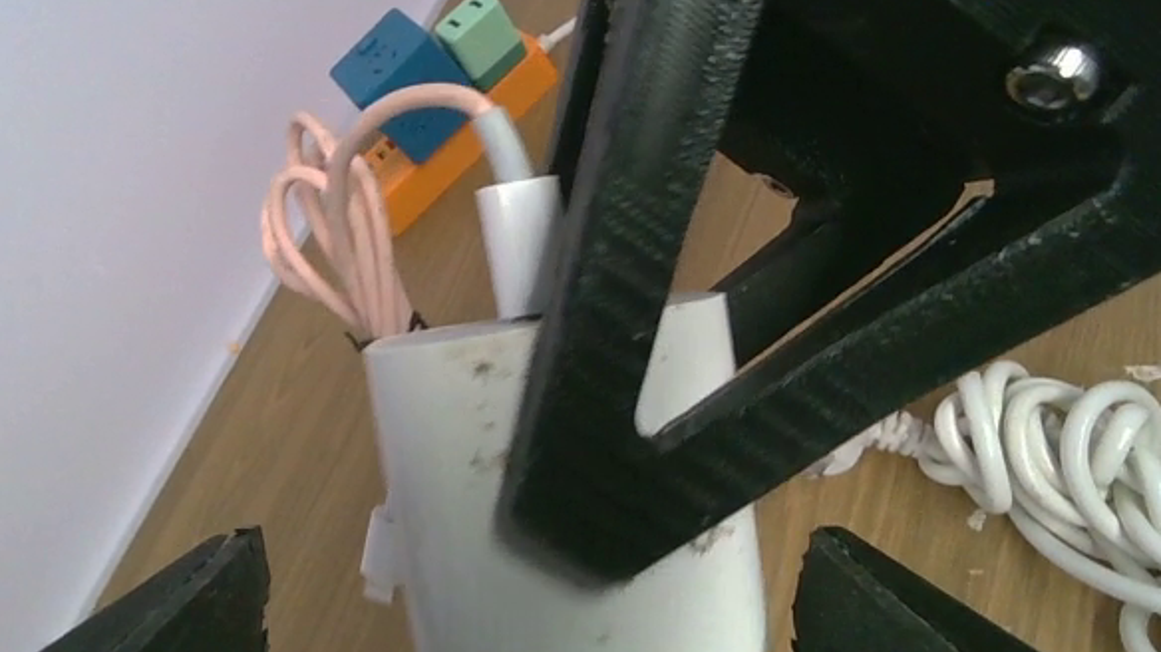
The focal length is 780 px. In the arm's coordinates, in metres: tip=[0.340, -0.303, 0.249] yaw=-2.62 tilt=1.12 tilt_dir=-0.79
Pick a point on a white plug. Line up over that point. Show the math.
White plug: pixel (513, 641)
Where the gripper would land: (528, 580)
Offset right in the picture ≈ 0.001 m
Offset up in the picture ≈ -0.008 m
Picture right, in the arm's axes = (cos(yaw), sin(yaw)) = (cos(-2.62), sin(-2.62)) = (-0.867, -0.498)
Picture up, in the arm's axes = (-sin(yaw), cos(yaw)) = (0.498, -0.867)
Move = offset right × picture right + offset up × picture up = 0.001 × (-0.867, -0.498) + (-0.008) × (0.498, -0.867) = (-0.005, 0.006) m
Target = tip + move = (0.340, -0.303) + (-0.005, 0.006) = (0.335, -0.297) m
Distance to move = √((-0.005)² + 0.006²) = 0.008 m
Already lined up (within 0.02 m)? 0.008 < 0.02, so yes
